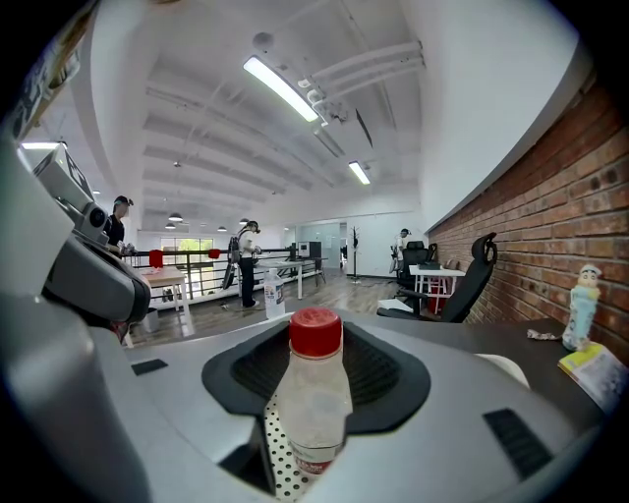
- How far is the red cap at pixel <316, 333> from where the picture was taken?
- It's 3.2 in away.
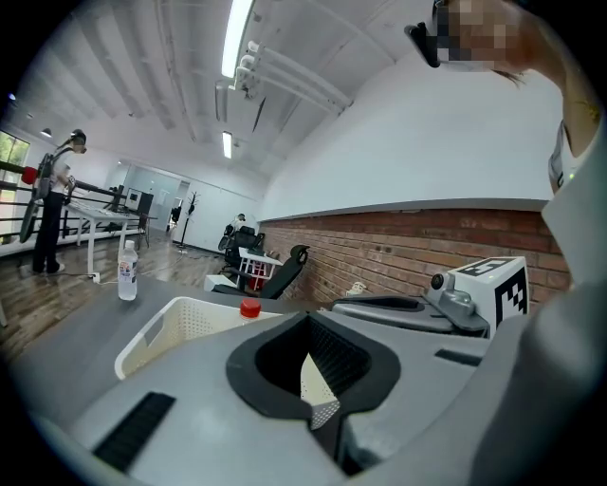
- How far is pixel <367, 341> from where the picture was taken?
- It's 2.3 in away.
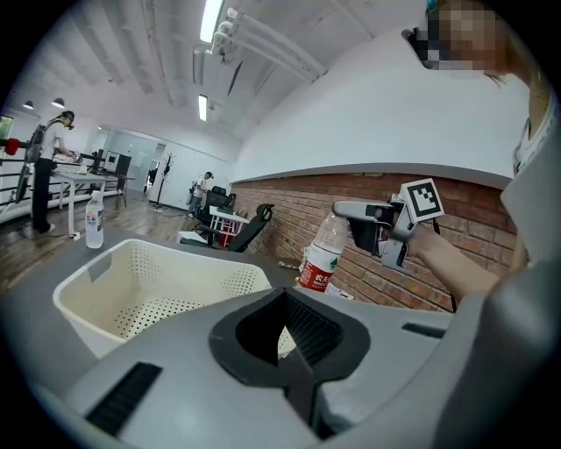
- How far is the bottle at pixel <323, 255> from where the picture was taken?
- It's 9.2 in away.
